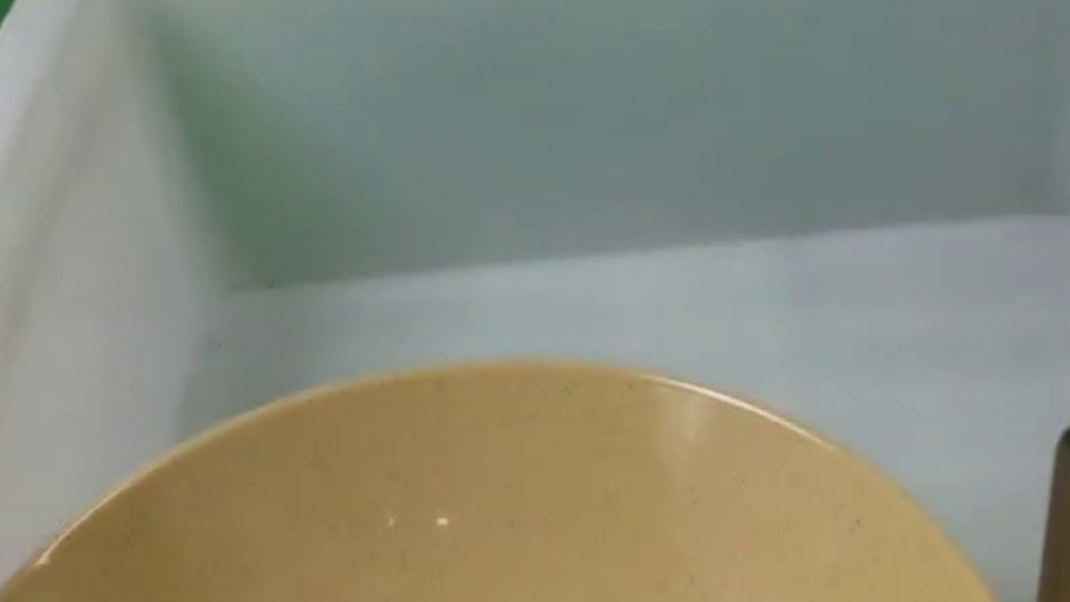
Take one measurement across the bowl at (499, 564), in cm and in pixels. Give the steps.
Physical span: about 20.6 cm
Opposite edges: (21, 570), (973, 570)
Span in pixels = 973 - 21 = 952 px
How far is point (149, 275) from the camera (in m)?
0.58
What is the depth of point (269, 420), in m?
0.42
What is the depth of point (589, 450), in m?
0.42
